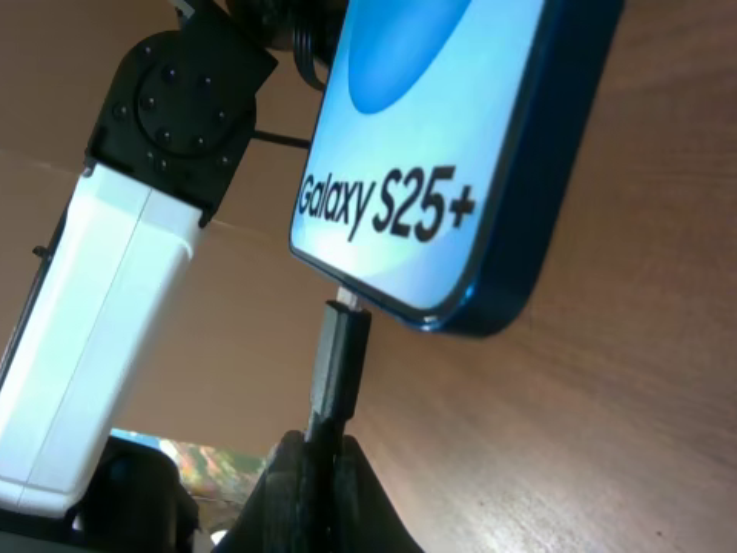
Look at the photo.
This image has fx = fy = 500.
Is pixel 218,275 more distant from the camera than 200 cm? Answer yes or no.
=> no
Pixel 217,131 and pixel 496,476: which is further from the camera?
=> pixel 496,476
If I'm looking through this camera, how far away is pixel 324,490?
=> 8 cm
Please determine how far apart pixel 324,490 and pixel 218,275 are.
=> 80 cm
